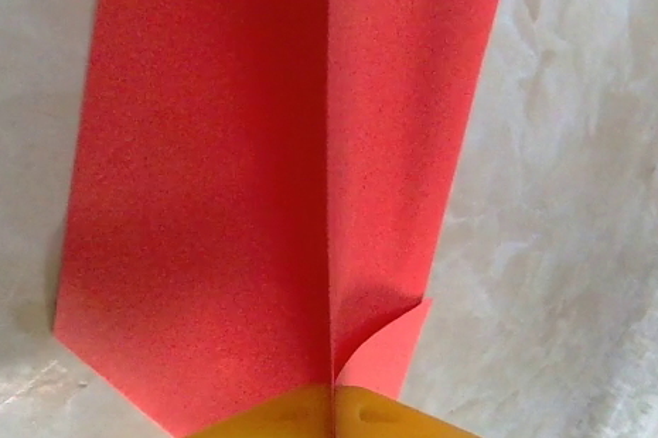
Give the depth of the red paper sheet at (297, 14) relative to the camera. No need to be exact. approx. 104 millimeters
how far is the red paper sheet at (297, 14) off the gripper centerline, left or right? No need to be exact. 7 millimeters to the left
